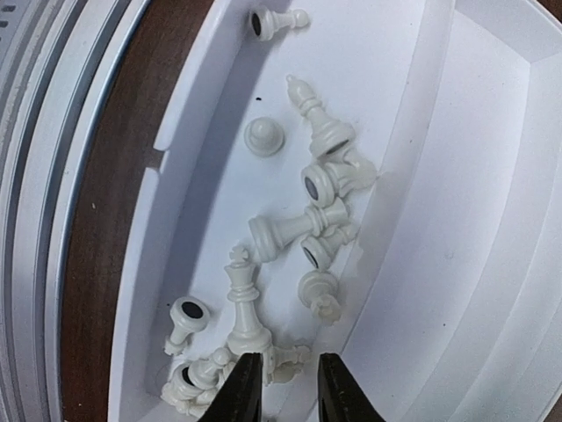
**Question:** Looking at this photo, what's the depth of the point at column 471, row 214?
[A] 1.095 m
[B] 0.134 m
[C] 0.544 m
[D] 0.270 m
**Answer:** [B]

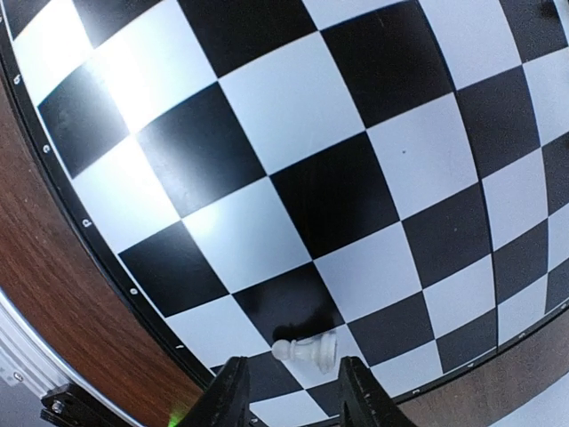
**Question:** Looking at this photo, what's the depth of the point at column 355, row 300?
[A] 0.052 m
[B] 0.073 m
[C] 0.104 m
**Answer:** [C]

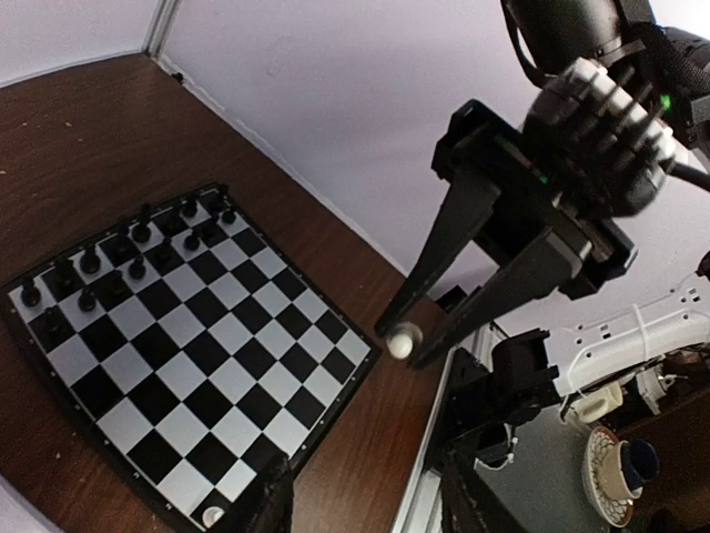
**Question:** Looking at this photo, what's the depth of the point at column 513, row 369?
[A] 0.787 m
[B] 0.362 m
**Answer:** [B]

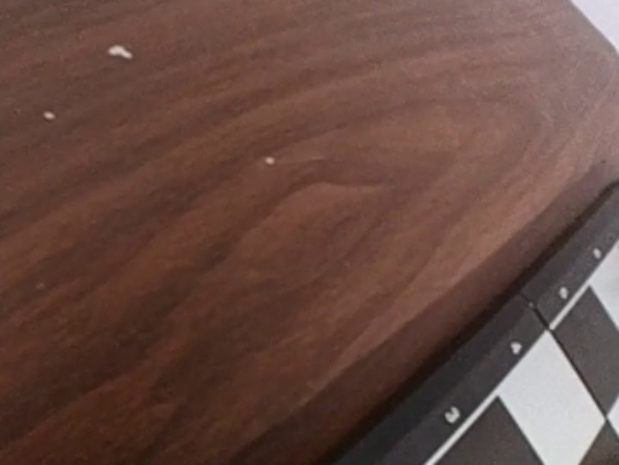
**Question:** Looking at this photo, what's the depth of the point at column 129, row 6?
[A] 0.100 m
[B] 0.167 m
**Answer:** [B]

